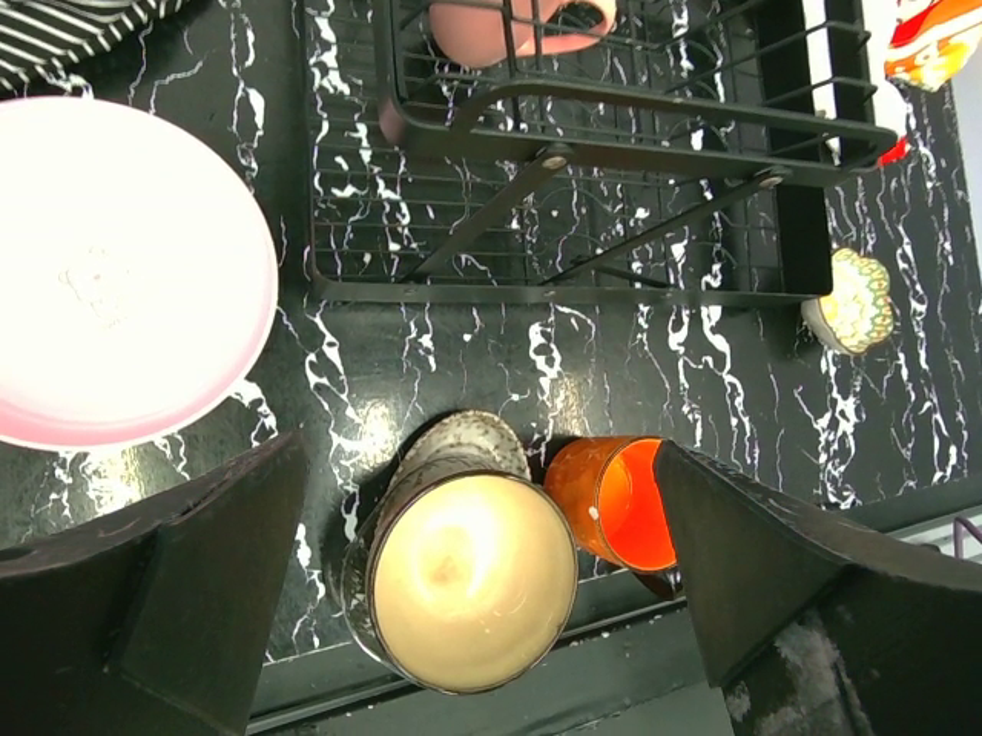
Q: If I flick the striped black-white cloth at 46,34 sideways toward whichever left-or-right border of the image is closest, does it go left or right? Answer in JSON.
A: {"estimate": "left"}
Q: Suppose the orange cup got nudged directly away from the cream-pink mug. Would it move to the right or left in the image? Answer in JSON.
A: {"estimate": "right"}
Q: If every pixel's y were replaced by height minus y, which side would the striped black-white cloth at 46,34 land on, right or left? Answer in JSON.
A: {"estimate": "left"}
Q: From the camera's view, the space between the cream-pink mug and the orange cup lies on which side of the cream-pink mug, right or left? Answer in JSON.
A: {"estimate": "right"}
